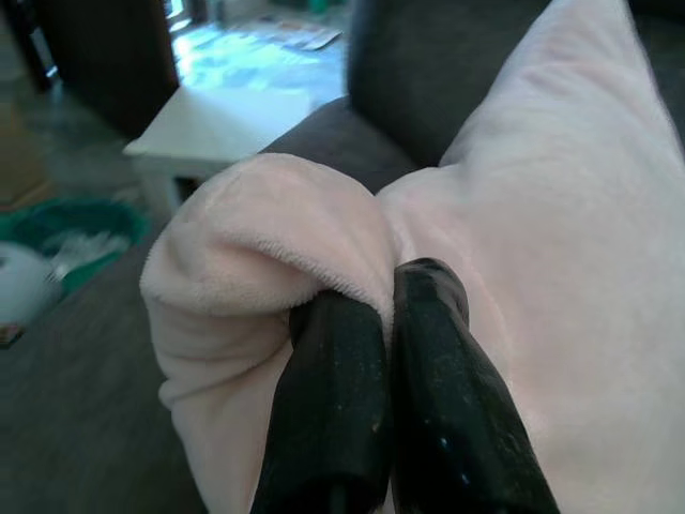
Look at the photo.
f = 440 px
**Question:** Next, the distance between the spot at pixel (524, 56) and the pillow at (279, 229). Answer in cm. Round it.
**Answer:** Approximately 27 centimeters.

**Question:** Find the distance between the pillow at (279, 229) and the camera. Answer in cm. Round it.
**Answer:** 8 centimeters.

**Question:** the depth at the spot at pixel (639, 431), in cm? Round it.
**Answer:** Roughly 11 centimeters.

**Question:** Please give distance of the spot at pixel (245, 221) from the spot at pixel (3, 276). Answer in cm. Round it.
**Answer:** About 59 centimeters apart.

